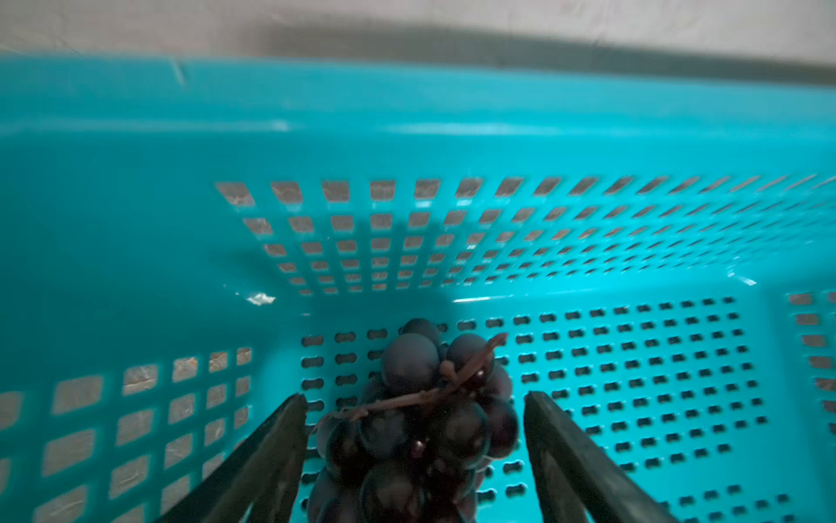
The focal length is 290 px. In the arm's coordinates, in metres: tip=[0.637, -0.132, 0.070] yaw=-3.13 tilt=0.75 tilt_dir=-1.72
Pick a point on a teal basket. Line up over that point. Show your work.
Teal basket: at (315, 240)
Where the gripper would land: (417, 416)
Error right in the image ~ -0.033 m
Error up in the image ~ 0.049 m
Image right, in the arm's axes = (cos(yaw), sin(yaw)) = (cos(-3.13), sin(-3.13)) = (-1.000, -0.012)
Image up, in the arm's axes = (-sin(yaw), cos(yaw)) = (0.012, -1.000)
Move = error right * image right + error up * image up = -0.033 * (-1.000, -0.012) + 0.049 * (0.012, -1.000) = (0.034, -0.049) m
Target = tip + move = (0.637, -0.132) + (0.034, -0.049) = (0.671, -0.181) m
Length of the move = sqrt(0.034**2 + (-0.049)**2) = 0.060 m
Lined up before moving (within 0.02 m)? 0.060 >= 0.02, so no
